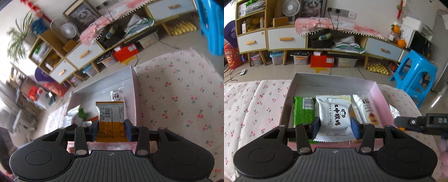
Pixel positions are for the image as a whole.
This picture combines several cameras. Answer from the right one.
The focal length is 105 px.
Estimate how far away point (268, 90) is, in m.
0.27
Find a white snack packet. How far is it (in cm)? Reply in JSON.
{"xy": [335, 116], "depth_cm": 15.1}
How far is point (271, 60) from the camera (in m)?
0.92
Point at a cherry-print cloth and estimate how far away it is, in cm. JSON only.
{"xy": [251, 100], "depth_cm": 22.7}
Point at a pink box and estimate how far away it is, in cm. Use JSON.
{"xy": [381, 96], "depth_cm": 28.0}
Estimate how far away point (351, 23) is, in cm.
78.0
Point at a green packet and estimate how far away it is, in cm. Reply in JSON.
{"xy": [304, 110], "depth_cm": 19.1}
